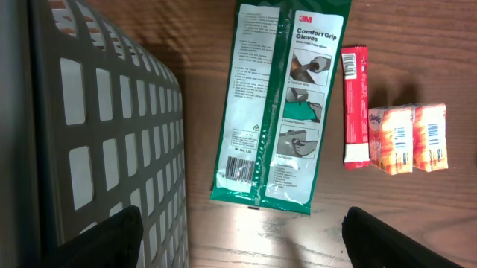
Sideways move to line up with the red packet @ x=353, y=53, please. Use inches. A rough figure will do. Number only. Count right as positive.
+6
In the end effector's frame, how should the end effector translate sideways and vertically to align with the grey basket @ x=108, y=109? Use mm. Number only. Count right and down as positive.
-70, -27
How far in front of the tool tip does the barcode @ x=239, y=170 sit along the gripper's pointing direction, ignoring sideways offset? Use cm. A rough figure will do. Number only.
20
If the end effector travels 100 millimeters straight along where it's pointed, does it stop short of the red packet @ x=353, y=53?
yes
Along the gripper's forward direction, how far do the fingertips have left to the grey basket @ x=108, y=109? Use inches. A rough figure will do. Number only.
2
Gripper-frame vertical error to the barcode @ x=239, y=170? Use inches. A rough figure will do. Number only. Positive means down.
+4
